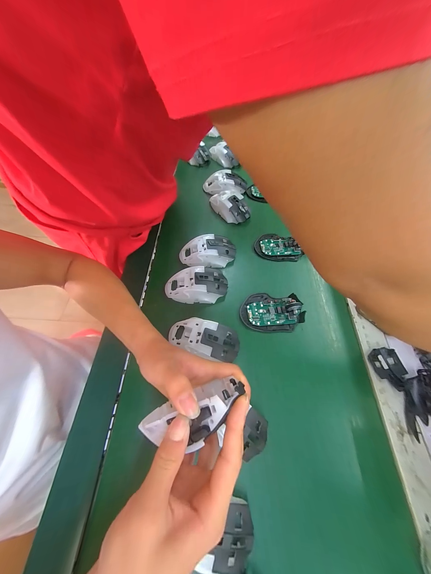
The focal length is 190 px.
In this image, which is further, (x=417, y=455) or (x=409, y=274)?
(x=417, y=455)

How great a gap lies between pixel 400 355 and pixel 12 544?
2.737 ft

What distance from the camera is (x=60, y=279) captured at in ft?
0.968

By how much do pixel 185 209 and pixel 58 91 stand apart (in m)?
0.361

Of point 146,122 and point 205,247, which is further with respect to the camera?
point 205,247

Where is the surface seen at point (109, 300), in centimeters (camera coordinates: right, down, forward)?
(-15.5, 2.0, 27.3)

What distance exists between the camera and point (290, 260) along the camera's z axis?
411 mm

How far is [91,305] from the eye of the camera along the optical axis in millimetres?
293

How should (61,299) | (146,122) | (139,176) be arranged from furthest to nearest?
(61,299) → (139,176) → (146,122)

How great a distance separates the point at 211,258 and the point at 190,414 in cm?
27.1

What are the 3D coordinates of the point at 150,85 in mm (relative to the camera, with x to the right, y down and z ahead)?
(-49, -150, 139)

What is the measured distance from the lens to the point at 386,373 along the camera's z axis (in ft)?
1.016

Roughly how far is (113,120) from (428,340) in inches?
13.70

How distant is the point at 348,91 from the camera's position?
6.9 cm

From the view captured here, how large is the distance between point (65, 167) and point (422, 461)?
0.589 m

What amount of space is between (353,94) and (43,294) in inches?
55.59

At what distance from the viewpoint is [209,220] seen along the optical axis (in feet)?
1.564

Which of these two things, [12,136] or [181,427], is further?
[12,136]

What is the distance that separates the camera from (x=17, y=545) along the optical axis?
374mm

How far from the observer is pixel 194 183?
1.746ft

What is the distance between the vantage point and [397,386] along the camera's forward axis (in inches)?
11.77

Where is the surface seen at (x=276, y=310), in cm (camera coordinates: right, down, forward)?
(11.2, 4.4, 34.5)

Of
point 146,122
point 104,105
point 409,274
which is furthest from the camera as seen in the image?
point 146,122
